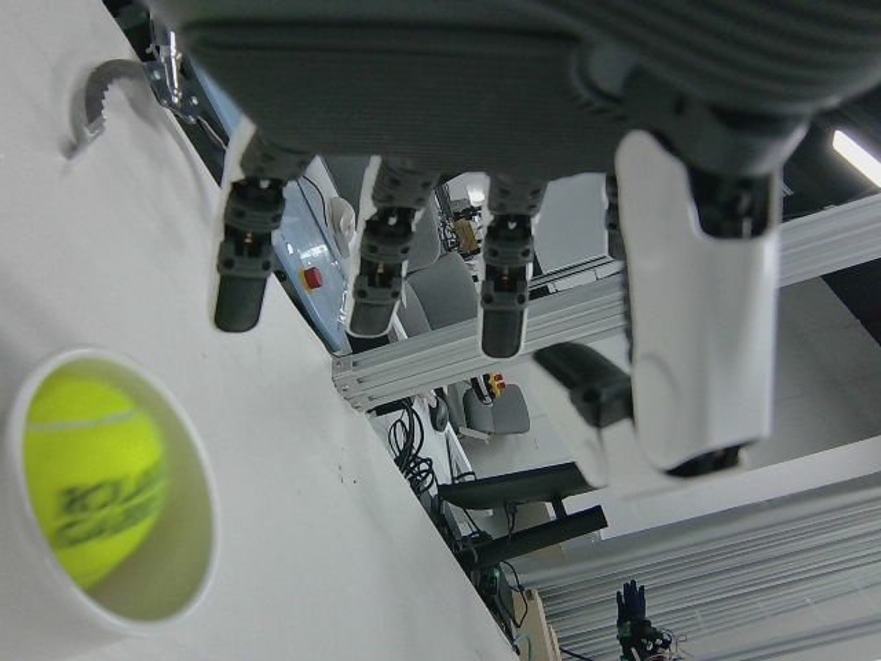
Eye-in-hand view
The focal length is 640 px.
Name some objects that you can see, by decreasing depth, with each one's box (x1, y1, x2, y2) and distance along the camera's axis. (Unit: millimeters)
1. red emergency stop button: [300, 267, 323, 292], 854 mm
2. yellow tennis ball: [23, 372, 168, 589], 221 mm
3. white cup: [0, 348, 217, 661], 201 mm

